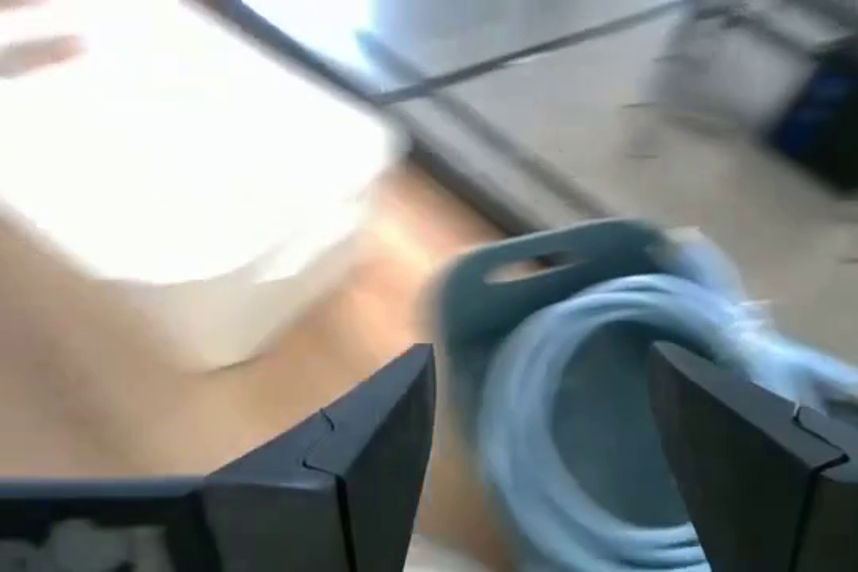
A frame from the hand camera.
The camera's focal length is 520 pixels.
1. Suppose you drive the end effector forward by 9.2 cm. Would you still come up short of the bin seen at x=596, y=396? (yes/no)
Yes
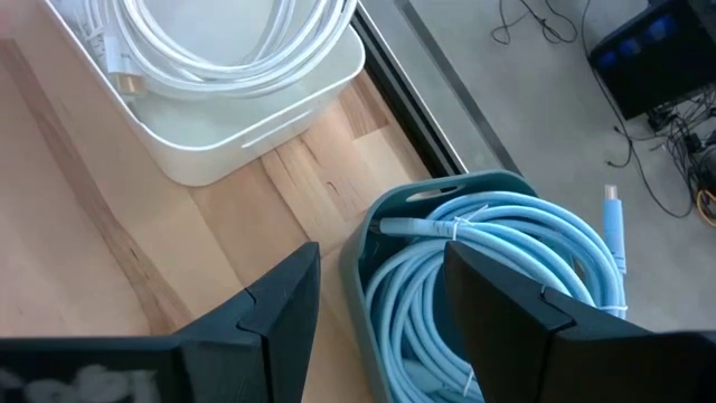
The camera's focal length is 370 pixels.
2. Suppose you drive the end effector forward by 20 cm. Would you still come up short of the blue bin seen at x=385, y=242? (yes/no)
No
